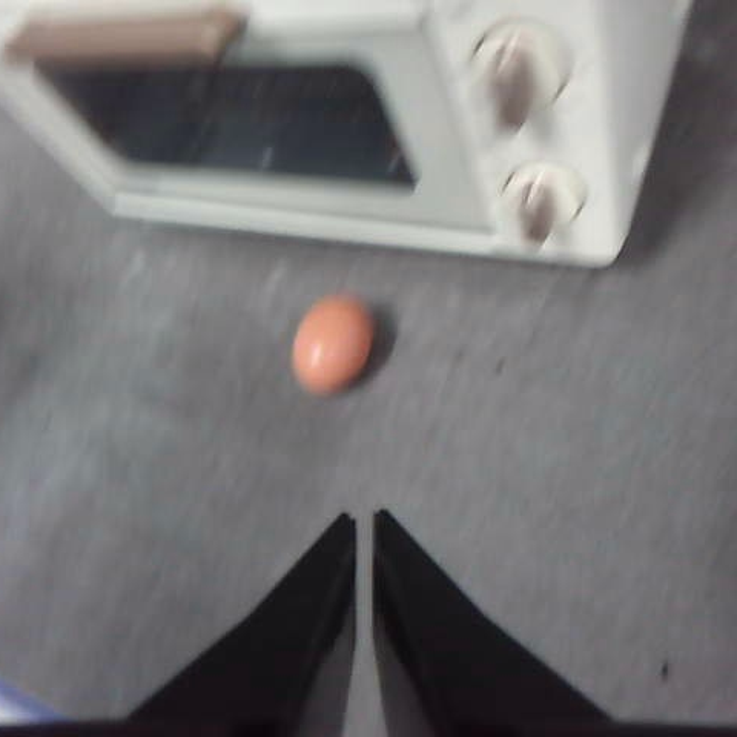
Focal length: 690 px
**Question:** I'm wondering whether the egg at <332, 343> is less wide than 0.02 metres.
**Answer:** no

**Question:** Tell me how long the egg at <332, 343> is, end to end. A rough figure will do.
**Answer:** about 0.06 metres

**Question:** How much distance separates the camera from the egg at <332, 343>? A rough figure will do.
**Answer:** about 0.38 metres

